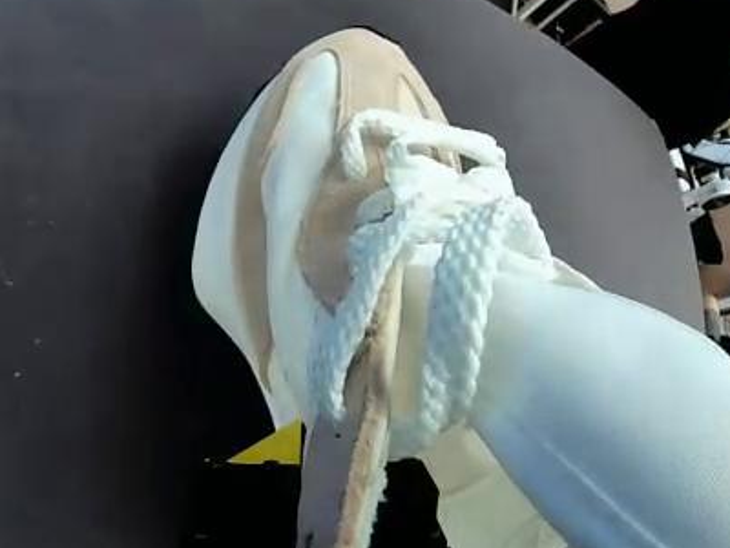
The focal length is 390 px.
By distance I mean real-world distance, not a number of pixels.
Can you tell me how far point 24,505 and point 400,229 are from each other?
203 millimetres

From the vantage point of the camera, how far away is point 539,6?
1.540 metres

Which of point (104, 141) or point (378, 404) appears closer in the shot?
point (378, 404)

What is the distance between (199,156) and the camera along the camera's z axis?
178 millimetres

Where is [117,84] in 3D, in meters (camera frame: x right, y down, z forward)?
(-0.133, -0.106, 0.163)

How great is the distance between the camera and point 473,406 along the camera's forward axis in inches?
2.69

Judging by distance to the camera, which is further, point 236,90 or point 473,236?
point 236,90

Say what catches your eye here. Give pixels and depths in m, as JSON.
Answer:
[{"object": "shoe", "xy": [356, 209], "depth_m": 0.089}]

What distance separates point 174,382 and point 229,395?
0.026 metres

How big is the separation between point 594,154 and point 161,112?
42.8cm

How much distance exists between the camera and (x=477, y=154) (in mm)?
105

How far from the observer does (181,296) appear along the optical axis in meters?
0.161

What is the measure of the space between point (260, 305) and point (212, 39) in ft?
0.611

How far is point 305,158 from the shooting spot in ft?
0.325

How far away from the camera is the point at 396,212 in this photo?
0.078m

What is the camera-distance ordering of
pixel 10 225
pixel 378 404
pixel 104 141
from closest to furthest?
1. pixel 378 404
2. pixel 10 225
3. pixel 104 141

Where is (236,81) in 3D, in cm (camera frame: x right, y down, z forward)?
(-7.2, -11.3, 19.5)

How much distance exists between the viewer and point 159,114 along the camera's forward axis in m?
0.171
